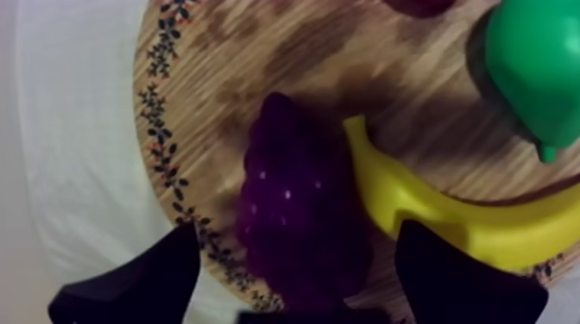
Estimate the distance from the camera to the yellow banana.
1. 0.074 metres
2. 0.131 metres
2
